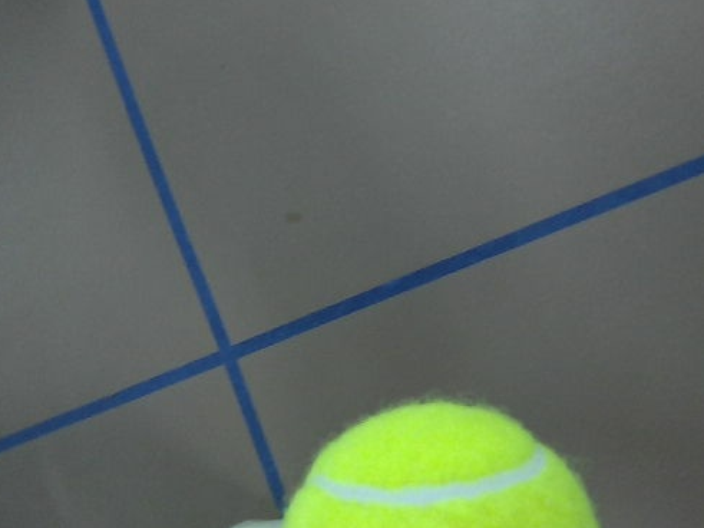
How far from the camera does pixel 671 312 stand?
0.374 meters

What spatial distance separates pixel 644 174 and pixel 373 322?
0.186m

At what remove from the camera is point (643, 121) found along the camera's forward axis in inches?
15.12

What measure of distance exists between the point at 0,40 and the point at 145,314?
0.240 meters

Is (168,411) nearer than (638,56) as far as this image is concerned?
No

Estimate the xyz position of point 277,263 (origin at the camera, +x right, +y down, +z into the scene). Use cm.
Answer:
(-5.0, 0.0, 44.4)

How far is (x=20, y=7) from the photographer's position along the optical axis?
0.511 m

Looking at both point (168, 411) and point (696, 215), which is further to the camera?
point (168, 411)

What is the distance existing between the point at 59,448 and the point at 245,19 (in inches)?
13.11

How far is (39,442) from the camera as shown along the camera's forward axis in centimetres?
49.2

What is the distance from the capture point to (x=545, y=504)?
140 millimetres

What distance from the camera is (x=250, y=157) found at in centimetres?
45.3

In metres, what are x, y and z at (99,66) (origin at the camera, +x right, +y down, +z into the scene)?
(-0.181, -0.142, 0.489)

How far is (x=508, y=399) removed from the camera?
0.398m

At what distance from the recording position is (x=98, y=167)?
1.596 ft

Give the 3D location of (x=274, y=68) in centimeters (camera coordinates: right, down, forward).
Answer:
(-5.2, -13.1, 45.1)

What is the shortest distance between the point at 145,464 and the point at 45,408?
3.58 inches

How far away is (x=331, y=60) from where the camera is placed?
440mm

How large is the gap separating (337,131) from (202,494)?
0.860ft

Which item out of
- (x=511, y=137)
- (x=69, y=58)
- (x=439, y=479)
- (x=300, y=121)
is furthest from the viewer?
(x=69, y=58)

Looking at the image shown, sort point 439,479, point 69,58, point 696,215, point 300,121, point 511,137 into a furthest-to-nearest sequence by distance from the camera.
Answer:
point 69,58, point 300,121, point 511,137, point 696,215, point 439,479

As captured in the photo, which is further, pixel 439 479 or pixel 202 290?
pixel 202 290
